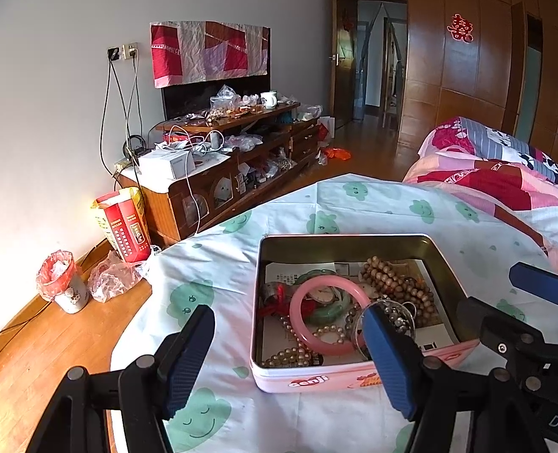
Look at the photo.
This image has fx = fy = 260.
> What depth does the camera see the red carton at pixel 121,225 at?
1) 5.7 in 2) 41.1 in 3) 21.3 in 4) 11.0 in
2
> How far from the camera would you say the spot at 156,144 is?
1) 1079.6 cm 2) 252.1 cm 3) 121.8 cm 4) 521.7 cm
3
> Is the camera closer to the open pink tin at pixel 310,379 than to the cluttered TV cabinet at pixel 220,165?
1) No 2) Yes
2
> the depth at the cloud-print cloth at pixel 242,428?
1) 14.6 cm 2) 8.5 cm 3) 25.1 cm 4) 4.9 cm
1
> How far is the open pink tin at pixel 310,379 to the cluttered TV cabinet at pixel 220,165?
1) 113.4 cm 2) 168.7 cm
1
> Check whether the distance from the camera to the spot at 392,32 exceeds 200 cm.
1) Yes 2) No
1
